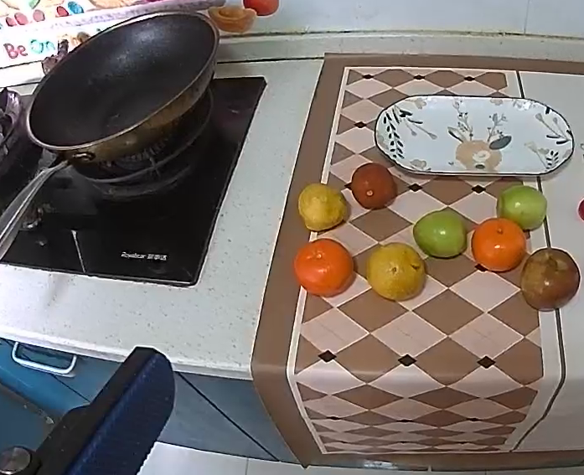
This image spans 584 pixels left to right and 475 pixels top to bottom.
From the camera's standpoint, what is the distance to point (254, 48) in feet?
2.874

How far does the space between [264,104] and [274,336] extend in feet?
1.338

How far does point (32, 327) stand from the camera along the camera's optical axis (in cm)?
63.9

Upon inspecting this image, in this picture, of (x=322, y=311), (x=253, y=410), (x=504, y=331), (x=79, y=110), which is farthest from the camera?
(x=79, y=110)

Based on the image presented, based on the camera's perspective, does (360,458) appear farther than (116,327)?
Yes

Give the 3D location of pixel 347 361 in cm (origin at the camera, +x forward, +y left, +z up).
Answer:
(53.3, -5.6, -13.2)

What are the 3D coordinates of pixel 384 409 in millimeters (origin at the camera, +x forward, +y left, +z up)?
(563, -101, -199)

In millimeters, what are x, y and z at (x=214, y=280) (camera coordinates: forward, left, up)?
(628, 96, -53)

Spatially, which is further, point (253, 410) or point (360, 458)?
point (360, 458)

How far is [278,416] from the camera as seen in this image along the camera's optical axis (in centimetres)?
63.7

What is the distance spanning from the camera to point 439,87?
30.21 inches

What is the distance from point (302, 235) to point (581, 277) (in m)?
0.344

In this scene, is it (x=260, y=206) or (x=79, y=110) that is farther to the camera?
(x=79, y=110)

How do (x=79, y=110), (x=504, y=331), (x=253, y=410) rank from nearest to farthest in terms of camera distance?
(x=504, y=331) < (x=253, y=410) < (x=79, y=110)

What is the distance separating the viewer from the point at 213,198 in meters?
0.703

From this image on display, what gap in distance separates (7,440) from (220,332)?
0.918 metres

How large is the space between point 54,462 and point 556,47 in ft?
2.965

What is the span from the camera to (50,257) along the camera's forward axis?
0.696m

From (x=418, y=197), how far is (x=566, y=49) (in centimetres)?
41.6

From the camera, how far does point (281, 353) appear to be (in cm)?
55.2

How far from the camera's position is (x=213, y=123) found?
2.623 feet

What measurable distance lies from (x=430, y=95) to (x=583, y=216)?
0.951ft

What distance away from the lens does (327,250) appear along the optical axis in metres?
0.570
